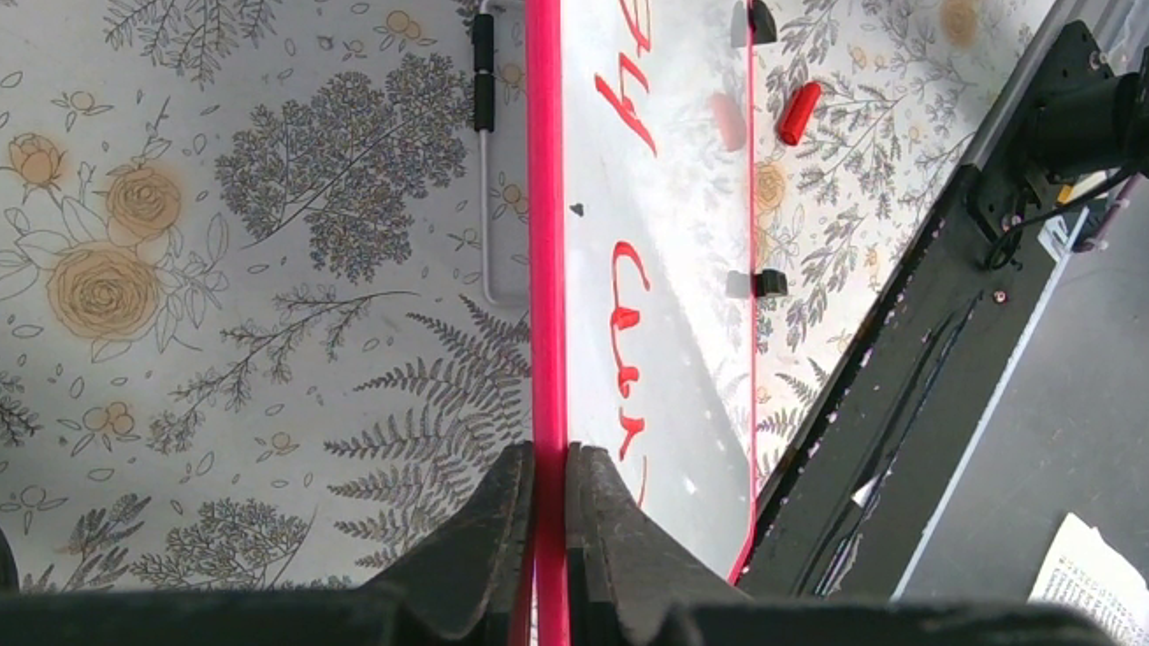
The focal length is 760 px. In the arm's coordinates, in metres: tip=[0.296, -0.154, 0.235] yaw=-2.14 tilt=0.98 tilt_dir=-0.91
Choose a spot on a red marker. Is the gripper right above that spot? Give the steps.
Red marker: pixel (802, 102)
Where the gripper would land: (354, 420)
Error right in the image: about 0.262 m
Error up in the image: about 0.190 m
Image right, in the arm's axes = (cos(yaw), sin(yaw)) = (cos(-2.14), sin(-2.14)) = (-0.539, -0.842)
Image up, in the arm's axes = (-sin(yaw), cos(yaw)) = (0.842, -0.539)
Move = error right * image right + error up * image up = 0.262 * (-0.539, -0.842) + 0.190 * (0.842, -0.539) = (0.019, -0.323) m
Target = tip + move = (0.296, -0.154) + (0.019, -0.323) = (0.315, -0.477) m
Length of the move = sqrt(0.019^2 + (-0.323)^2) = 0.324 m
Lined up (within 0.02 m)? 0.324 >= 0.02, so no
